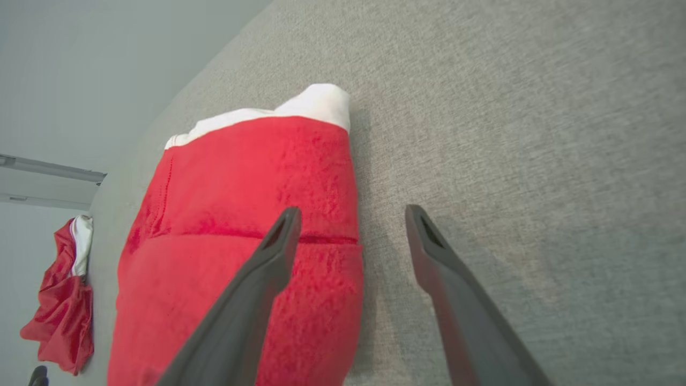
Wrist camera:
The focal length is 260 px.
larger camera distance the red cloth at (241, 215) or the spot at (74, 339) ... the spot at (74, 339)
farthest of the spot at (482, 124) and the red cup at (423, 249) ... red cup not found
